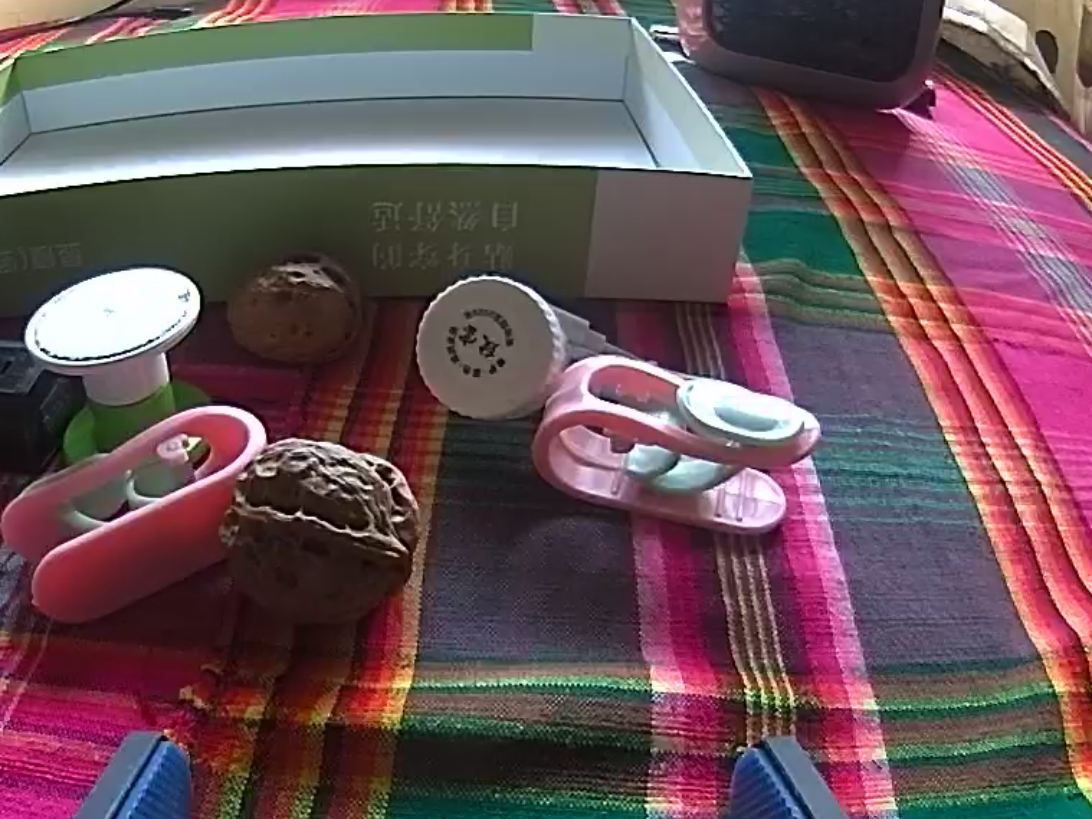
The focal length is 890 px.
the walnut at [320, 526]_width ... 0.029m
the pink clip at [88, 564] ↔ the walnut at [320, 526] distance ... 0.041m
the pink clip at [88, 564] depth value ... 0.134m
the walnut at [320, 526] distance from viewpoint ... 0.126m
